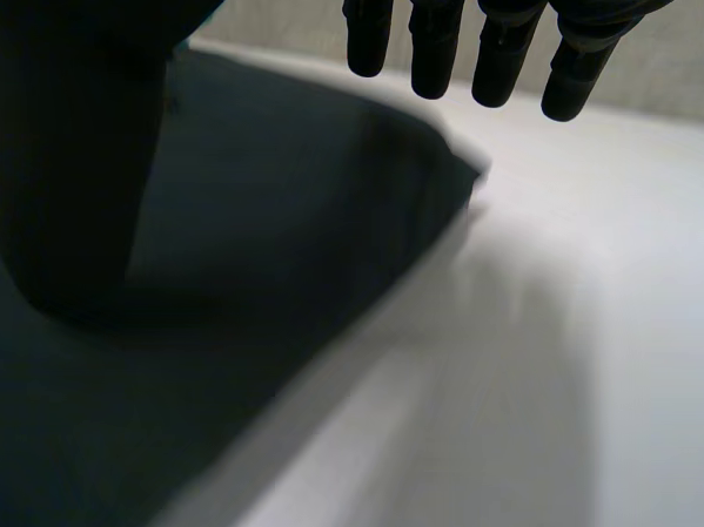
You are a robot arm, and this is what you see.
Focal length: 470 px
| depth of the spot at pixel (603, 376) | 0.170 m |
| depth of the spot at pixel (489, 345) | 0.180 m |
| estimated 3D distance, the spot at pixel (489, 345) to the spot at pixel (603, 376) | 0.041 m |
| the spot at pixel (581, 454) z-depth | 0.141 m |
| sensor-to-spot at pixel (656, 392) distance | 0.164 m |
